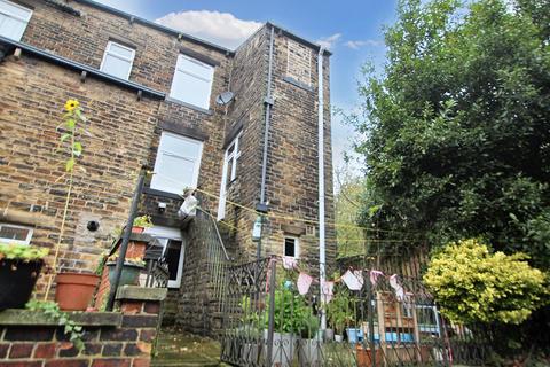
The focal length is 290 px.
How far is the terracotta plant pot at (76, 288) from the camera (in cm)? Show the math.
Edge pixels: (55, 279), (98, 279)
True size ≈ 30.9 cm
Apparent size = 98 − 55 = 43 px
Distance from the camera = focal length × true size / apparent size = 290 × 30.9 / 43 = 208.4 cm
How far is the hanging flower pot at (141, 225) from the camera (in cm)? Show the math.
Edge pixels: (133, 224), (152, 224)
True size ≈ 22.7 cm
Apparent size = 152 − 133 = 19 px
Distance from the camera = focal length × true size / apparent size = 290 × 22.7 / 19 = 346.5 cm
